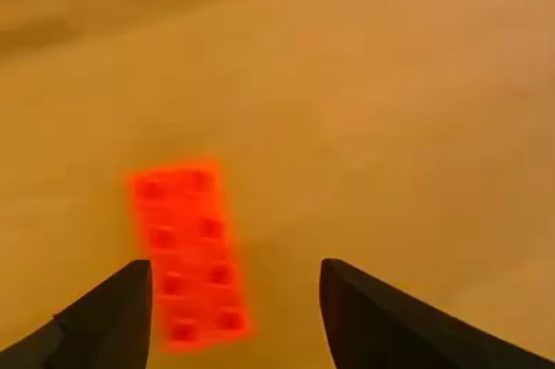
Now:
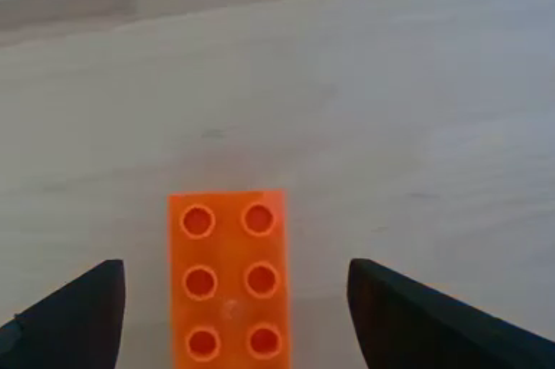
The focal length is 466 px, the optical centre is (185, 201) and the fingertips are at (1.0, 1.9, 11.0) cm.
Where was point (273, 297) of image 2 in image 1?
[219, 236]
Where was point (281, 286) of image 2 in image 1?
[227, 232]
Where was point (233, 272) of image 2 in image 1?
[185, 224]
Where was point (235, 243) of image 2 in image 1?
[183, 202]
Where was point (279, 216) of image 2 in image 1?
[216, 179]
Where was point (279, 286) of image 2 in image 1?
[226, 232]
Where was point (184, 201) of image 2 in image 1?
[139, 179]
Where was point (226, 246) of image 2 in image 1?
[177, 206]
